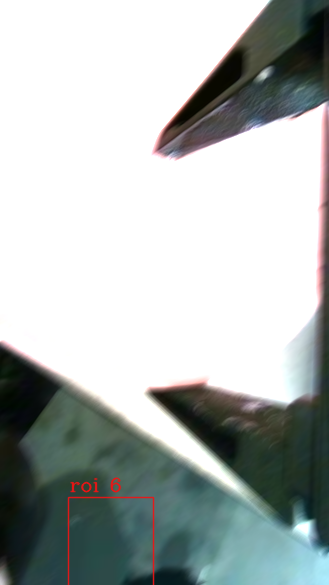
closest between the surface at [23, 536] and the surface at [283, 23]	the surface at [283, 23]
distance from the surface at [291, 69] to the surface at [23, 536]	0.177 m
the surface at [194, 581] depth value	0.130 m
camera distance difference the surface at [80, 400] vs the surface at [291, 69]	0.069 m
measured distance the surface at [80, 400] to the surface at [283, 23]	0.143 m
